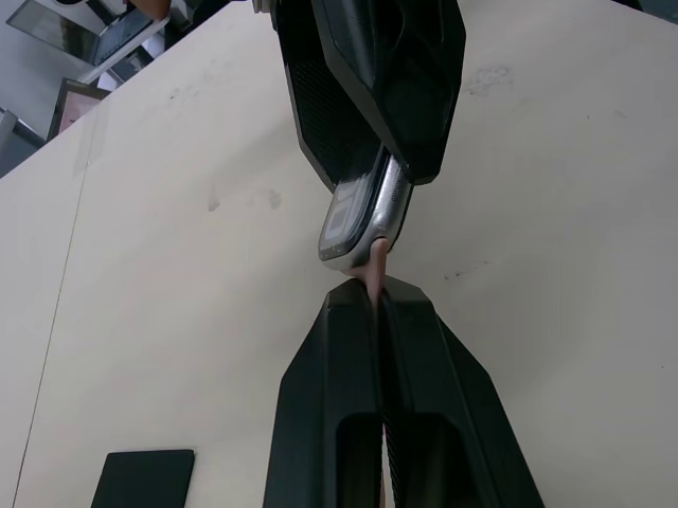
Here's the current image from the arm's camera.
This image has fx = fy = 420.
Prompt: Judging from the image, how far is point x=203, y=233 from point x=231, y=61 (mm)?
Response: Straight line: 237 millimeters.

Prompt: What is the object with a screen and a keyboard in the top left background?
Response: It looks like an open laptop.

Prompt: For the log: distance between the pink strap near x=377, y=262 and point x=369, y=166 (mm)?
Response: Straight line: 22 millimeters.

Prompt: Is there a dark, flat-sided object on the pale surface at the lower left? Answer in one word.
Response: Yes

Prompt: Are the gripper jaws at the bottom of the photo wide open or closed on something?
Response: Closed on something

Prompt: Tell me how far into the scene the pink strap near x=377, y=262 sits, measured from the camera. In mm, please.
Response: Around 85 millimeters.

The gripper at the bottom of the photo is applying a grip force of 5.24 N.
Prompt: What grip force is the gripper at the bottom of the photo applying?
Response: 5.24 N

